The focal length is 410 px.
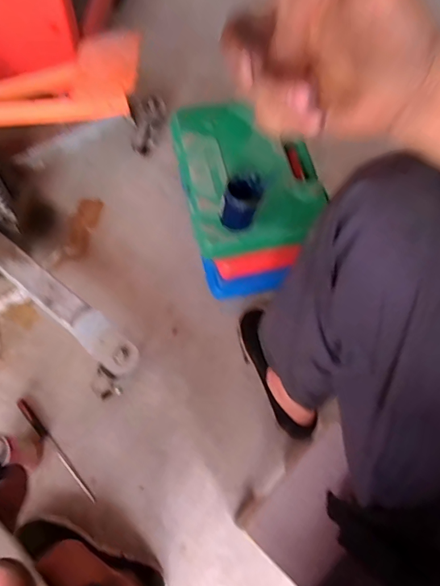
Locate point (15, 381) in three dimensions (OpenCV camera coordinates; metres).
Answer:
(-0.387, 0.168, 0.724)

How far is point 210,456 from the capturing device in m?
0.722

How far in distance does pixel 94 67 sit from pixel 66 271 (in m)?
0.424

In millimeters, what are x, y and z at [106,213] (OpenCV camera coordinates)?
(-254, -174, 899)

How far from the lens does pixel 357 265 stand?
0.375 metres

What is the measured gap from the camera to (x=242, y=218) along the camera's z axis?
0.644 meters

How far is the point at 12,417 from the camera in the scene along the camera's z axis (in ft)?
2.258

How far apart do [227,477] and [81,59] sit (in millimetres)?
685

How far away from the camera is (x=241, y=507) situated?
690 mm

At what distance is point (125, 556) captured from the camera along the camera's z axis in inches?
24.41

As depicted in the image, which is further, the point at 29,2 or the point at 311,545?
the point at 29,2

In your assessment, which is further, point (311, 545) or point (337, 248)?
point (311, 545)

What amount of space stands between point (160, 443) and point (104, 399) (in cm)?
13.1

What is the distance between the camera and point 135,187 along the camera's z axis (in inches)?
36.53

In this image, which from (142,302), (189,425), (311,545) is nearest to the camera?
(311,545)

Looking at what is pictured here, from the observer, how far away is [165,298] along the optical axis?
0.849m

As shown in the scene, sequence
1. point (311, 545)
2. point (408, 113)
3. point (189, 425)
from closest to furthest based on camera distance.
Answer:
point (408, 113) → point (311, 545) → point (189, 425)

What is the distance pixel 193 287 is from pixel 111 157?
0.346m

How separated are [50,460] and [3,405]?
0.137 metres

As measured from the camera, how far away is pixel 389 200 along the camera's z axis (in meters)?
0.347

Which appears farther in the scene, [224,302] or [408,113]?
[224,302]

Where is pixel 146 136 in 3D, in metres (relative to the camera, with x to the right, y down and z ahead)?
(-0.165, -0.339, 0.914)

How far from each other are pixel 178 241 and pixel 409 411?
61.8 centimetres
